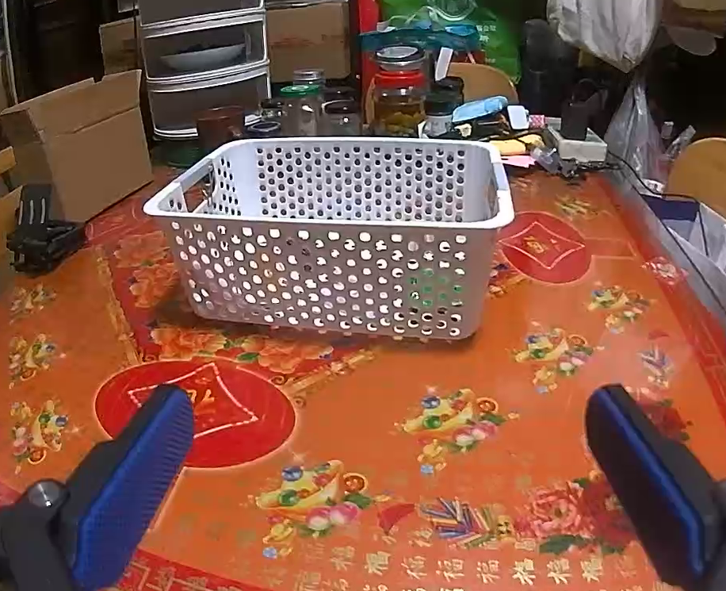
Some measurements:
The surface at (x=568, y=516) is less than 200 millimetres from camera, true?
Nope

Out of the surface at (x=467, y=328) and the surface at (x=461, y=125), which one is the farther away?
The surface at (x=461, y=125)

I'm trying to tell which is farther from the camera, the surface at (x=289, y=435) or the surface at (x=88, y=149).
The surface at (x=88, y=149)

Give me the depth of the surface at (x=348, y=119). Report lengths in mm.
743 millimetres

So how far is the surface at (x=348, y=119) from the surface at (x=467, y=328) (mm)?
473 millimetres

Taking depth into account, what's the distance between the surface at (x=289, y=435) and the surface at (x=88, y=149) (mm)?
557 millimetres

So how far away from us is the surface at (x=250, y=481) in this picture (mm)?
313 millimetres

